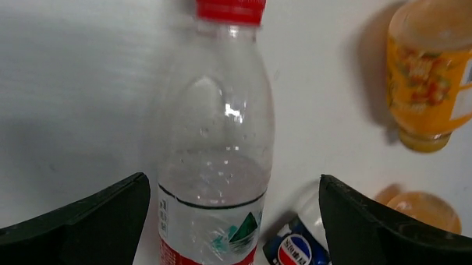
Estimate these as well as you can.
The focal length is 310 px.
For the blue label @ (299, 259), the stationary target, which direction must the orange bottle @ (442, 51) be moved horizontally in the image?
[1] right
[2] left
2
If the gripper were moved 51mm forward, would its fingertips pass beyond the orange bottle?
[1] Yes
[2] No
2
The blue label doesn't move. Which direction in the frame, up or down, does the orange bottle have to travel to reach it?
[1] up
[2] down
2
